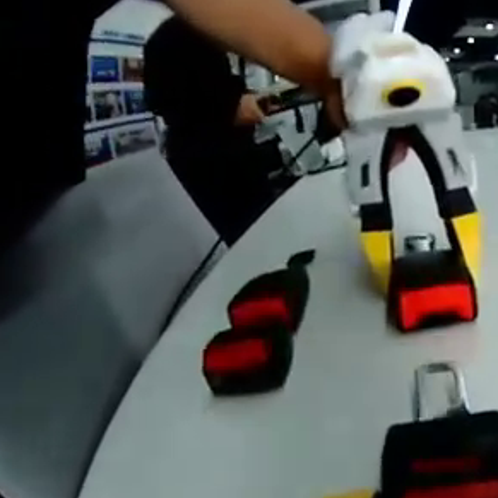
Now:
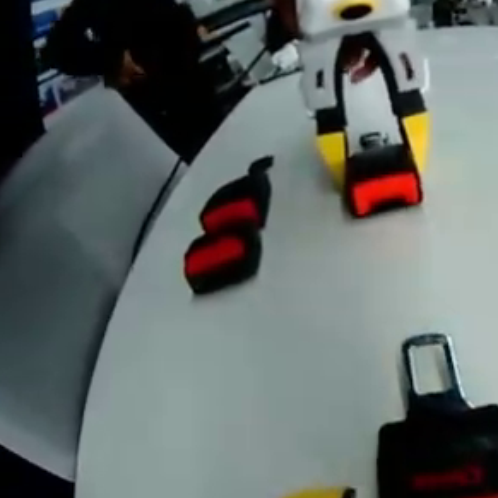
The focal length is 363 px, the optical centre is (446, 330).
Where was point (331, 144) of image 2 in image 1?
[376, 243]
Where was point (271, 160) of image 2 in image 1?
[312, 254]
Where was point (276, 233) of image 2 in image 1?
[310, 339]
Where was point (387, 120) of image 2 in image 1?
[433, 222]
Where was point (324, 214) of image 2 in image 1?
[366, 322]
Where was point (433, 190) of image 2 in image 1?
[486, 301]
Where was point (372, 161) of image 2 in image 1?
[419, 266]
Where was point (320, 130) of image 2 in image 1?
[365, 228]
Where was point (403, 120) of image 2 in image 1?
[452, 221]
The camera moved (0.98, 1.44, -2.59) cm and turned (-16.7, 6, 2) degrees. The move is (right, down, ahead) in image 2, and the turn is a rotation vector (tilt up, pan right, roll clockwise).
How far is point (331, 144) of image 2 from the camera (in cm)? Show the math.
Same point in image 1: (376, 243)
Lens distortion: too large to triangulate
Depth ≈ 22.9 cm
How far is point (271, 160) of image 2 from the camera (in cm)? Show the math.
Same point in image 1: (312, 254)
Lens distortion: too large to triangulate
Depth ≈ 31.0 cm
